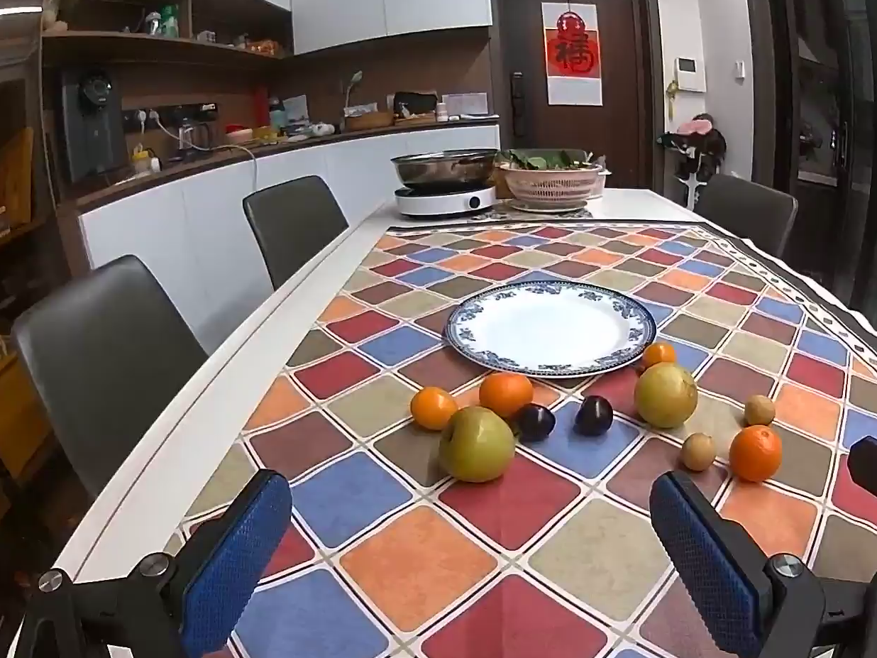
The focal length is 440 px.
### would the blue-rimmed plate near (528, 326) travel farther from the camera or closer to it on its way to the small orange near (433, 404)?
Closer

### Toward the green apple near (477, 442): does the blue-rimmed plate near (528, 326) go closer to the camera or farther from the camera?
Closer

### Quick one: in the image, is the green apple near (477, 442) down or up from the blue-rimmed plate near (528, 326)?
Down

### Is the 30 millimetres opening of the gripper wide enough for the green apple near (477, 442)?
Nope

